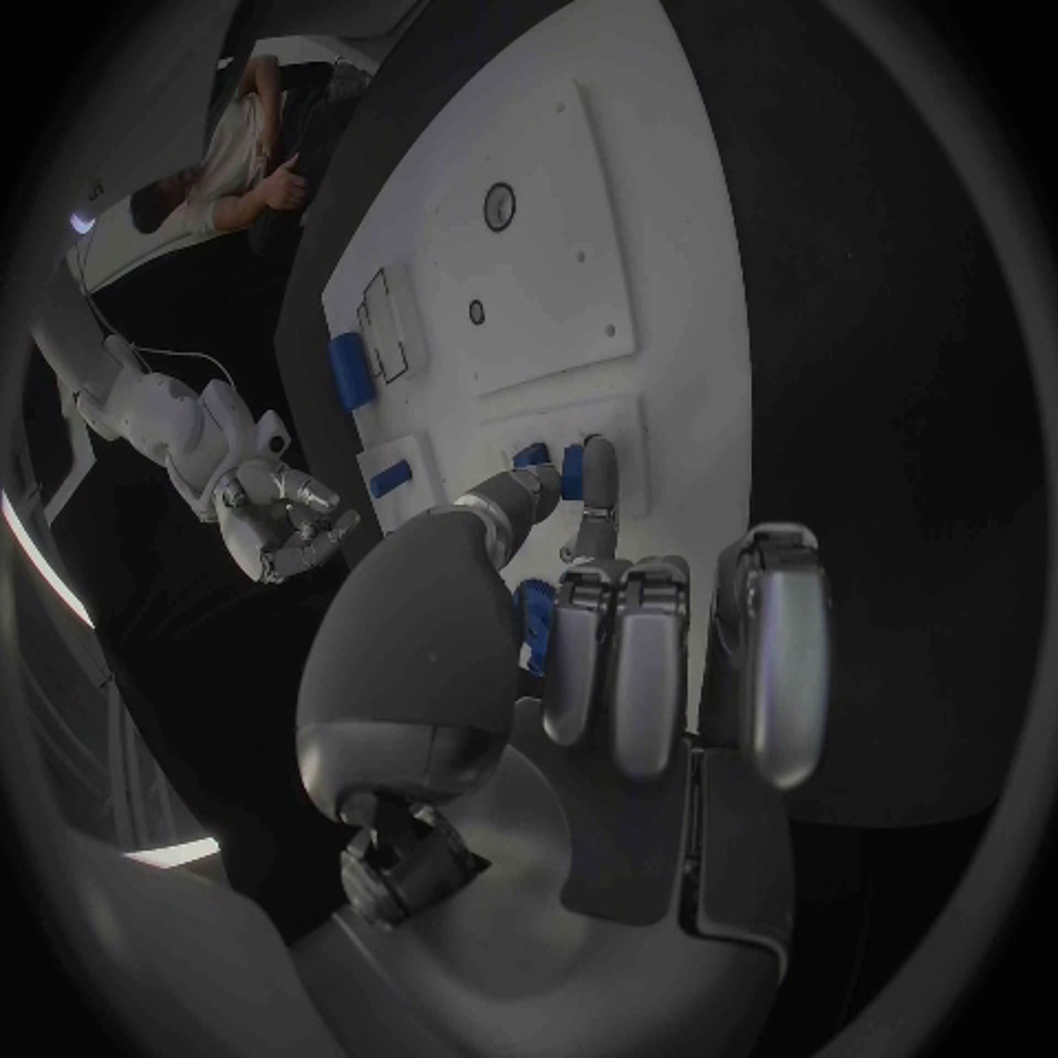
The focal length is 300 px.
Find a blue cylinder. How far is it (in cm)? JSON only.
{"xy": [351, 369], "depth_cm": 23.8}
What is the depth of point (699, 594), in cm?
15.6
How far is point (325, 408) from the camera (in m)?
0.392
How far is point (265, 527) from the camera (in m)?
0.230
